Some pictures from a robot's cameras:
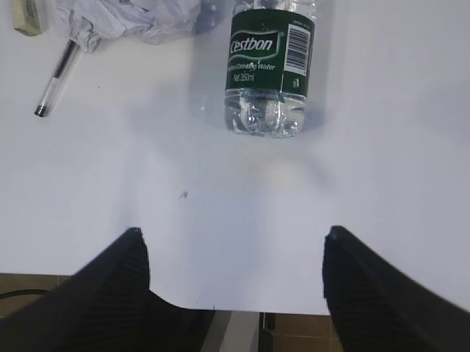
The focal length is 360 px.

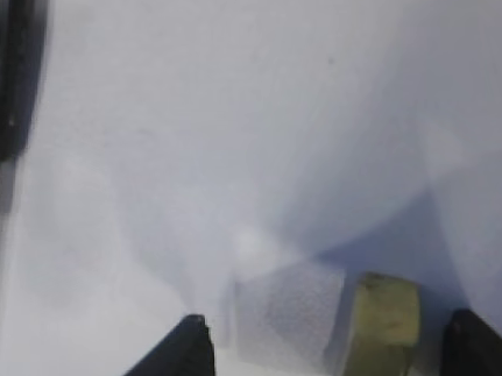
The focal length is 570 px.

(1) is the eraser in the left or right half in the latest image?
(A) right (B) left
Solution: A
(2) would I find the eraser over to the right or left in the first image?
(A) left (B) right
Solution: A
